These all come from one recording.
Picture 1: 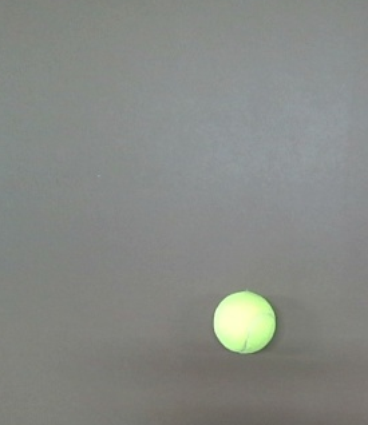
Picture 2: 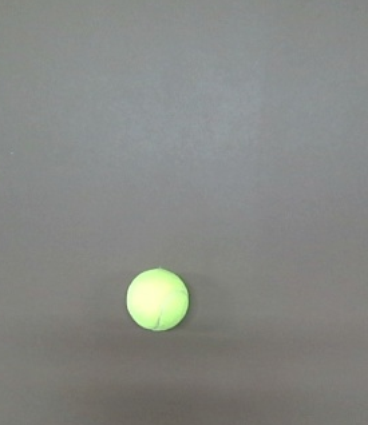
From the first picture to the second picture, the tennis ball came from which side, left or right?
Right.
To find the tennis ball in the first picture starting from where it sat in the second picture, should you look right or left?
Right.
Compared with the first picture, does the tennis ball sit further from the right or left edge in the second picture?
Right.
